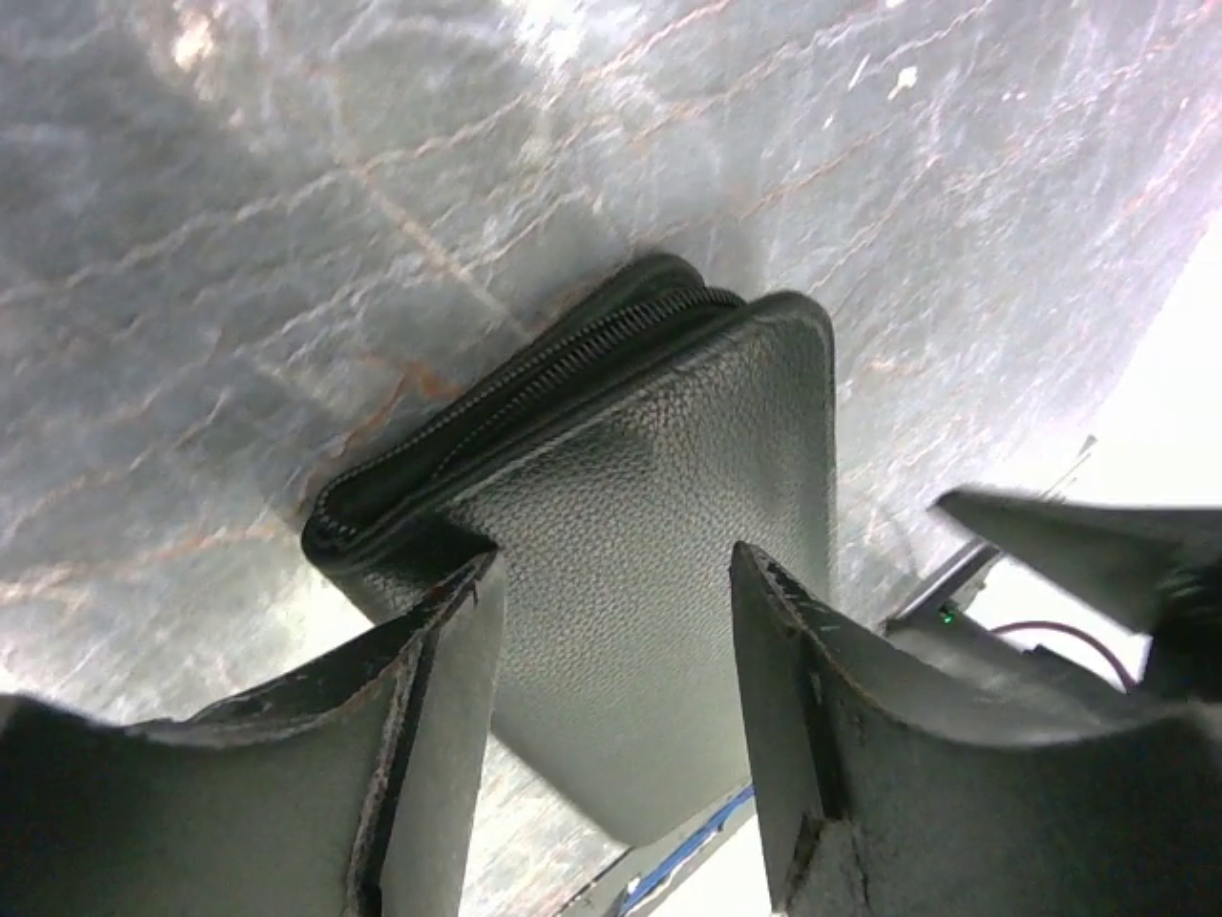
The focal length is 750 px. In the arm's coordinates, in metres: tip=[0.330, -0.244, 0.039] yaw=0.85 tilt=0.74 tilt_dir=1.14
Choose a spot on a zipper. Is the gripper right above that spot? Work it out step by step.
Zipper: pixel (537, 383)
Where the gripper would land: (581, 527)
Gap right in the picture ≈ 0.001 m
Gap up in the picture ≈ 0.030 m
Picture right, in the arm's axes = (cos(yaw), sin(yaw)) = (cos(0.85), sin(0.85)) = (0.660, 0.751)
Picture up, in the arm's axes = (-sin(yaw), cos(yaw)) = (-0.751, 0.660)
Move = gap right * picture right + gap up * picture up = 0.001 * (0.660, 0.751) + 0.030 * (-0.751, 0.660) = (-0.022, 0.021) m
Target = tip + move = (0.330, -0.244) + (-0.022, 0.021) = (0.308, -0.223) m
Length of the move = sqrt((-0.022)^2 + 0.021^2) = 0.030 m
Lined up (within 0.02 m)? 0.030 >= 0.02, so no
